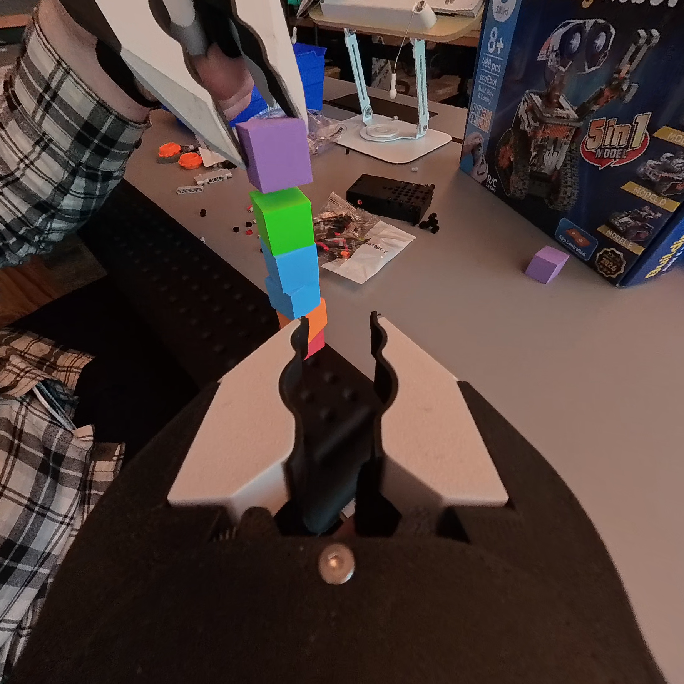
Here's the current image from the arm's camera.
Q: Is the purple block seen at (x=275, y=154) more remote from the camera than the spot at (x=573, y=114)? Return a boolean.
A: False
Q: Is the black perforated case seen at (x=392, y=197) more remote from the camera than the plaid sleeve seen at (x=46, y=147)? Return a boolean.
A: True
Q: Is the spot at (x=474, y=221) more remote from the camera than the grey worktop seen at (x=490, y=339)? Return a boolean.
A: True
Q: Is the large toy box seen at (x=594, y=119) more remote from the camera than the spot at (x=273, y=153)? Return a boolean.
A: True
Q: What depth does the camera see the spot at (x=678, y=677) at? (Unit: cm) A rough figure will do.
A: Its depth is about 15 centimeters.
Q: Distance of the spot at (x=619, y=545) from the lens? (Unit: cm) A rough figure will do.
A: 18 centimeters, roughly.
